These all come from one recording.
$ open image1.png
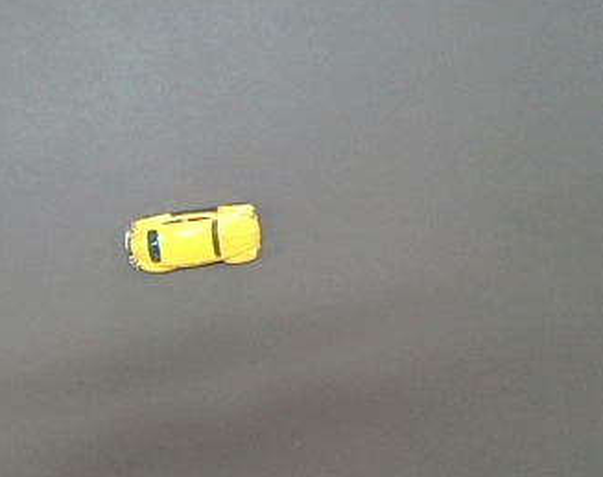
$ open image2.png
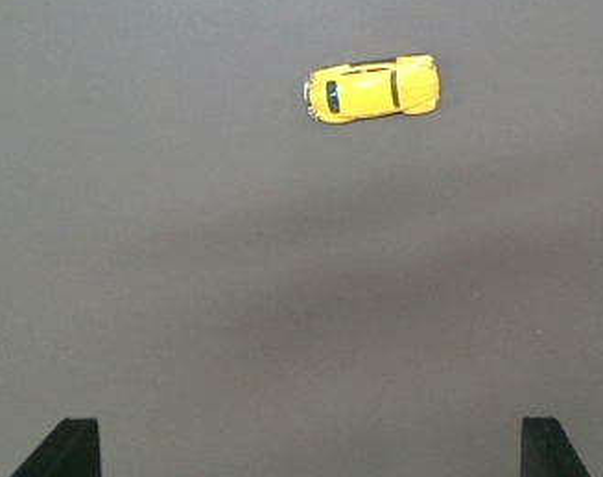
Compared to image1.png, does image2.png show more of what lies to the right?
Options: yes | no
no
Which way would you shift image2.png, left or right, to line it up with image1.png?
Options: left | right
left
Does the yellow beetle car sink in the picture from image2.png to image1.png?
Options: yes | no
yes
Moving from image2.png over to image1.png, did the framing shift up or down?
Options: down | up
up
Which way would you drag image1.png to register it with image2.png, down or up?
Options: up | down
up
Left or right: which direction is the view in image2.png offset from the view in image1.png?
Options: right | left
left
